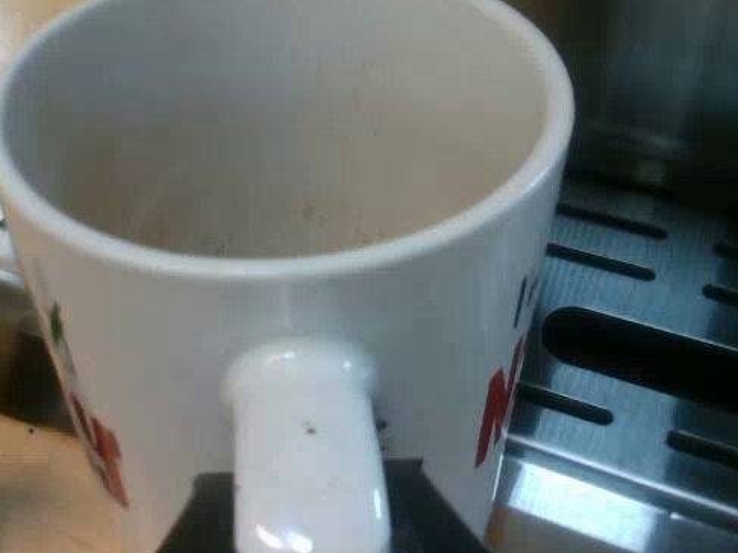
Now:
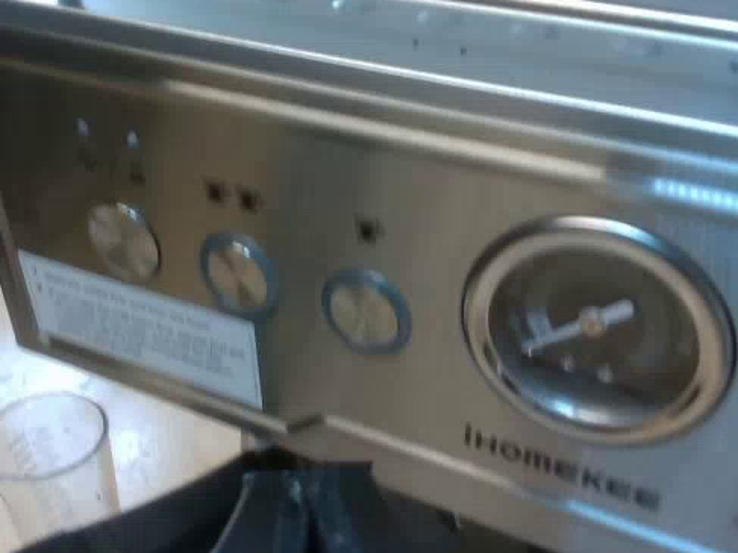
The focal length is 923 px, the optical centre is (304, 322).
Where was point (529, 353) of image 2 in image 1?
out of view
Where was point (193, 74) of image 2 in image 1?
out of view
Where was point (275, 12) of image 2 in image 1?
out of view
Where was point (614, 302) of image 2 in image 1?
out of view
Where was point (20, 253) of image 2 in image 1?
out of view
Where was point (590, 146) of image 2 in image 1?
out of view
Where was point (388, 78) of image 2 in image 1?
out of view
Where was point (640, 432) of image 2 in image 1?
out of view
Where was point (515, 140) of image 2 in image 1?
out of view
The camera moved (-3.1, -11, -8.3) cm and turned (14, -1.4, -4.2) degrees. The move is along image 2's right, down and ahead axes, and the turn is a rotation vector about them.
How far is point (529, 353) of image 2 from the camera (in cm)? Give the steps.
Match in image 1: out of view, so can't triangulate
Depth ≈ 17.4 cm
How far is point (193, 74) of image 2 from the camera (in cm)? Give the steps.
Match in image 1: out of view, so can't triangulate
Depth ≈ 17.5 cm
